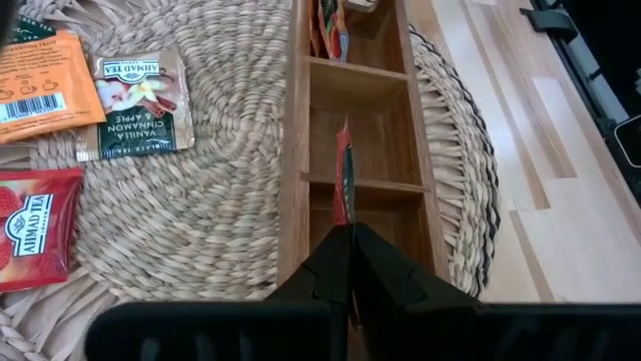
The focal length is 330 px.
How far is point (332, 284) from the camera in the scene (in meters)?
0.07

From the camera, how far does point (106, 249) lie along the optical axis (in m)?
0.17

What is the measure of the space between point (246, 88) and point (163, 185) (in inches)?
3.54

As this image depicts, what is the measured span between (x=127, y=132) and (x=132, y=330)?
0.20m

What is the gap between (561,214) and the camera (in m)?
0.26

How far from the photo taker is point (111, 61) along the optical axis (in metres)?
0.21

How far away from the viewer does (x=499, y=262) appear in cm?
23.0

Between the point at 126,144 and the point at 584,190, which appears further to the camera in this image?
the point at 584,190

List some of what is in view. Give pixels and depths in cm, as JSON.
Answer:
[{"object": "wicker mat", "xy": [201, 221], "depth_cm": 19.0}]

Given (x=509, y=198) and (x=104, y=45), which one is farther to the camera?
(x=509, y=198)

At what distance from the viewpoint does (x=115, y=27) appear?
230 mm

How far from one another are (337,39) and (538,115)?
0.709 feet

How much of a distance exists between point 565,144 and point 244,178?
0.29 metres

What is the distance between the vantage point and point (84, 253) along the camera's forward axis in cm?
16.9

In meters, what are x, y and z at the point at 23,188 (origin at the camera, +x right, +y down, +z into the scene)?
(-0.160, 0.002, 0.172)

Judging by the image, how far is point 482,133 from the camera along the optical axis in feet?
0.89

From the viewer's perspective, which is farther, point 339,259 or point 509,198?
point 509,198

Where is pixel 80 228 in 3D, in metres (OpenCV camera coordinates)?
(-0.131, 0.024, 0.174)
